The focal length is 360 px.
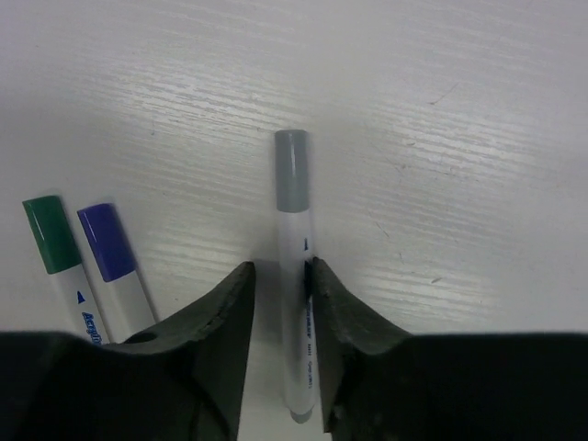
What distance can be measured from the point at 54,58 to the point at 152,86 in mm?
38

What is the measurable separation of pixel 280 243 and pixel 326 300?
0.044 meters

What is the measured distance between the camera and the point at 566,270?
0.470ft

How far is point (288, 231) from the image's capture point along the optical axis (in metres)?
0.137

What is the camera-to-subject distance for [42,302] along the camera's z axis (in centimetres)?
15.6

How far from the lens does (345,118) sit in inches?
5.25

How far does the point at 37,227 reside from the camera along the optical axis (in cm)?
13.5

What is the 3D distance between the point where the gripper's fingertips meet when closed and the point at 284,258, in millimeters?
11

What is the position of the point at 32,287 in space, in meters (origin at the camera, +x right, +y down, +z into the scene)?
(-0.113, 0.027, 0.154)

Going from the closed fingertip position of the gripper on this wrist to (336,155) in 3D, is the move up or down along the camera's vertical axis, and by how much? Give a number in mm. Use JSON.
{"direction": "up", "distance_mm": 45}

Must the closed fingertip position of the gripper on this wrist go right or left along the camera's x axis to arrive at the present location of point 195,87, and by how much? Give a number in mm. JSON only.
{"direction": "left", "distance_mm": 32}

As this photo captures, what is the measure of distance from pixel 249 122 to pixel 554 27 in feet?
0.364

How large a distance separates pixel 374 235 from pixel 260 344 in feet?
0.220

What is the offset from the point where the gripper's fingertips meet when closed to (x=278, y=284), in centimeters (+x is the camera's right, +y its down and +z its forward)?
(-0.2, 0.6, 0.0)

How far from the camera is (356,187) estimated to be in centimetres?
13.9

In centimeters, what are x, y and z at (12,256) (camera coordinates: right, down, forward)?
(-11.9, 1.4, 15.1)

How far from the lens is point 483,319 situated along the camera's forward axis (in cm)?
15.0

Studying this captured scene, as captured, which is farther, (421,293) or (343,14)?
(421,293)

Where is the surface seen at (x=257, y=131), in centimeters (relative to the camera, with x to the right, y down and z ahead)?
(-1.4, -3.4, 13.6)

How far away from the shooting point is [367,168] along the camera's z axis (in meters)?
0.137

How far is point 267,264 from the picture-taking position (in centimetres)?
14.8

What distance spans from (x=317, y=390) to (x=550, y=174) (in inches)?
5.02

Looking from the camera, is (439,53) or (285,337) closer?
(439,53)

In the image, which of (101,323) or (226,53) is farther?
(101,323)

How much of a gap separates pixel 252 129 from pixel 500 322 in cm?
12.8
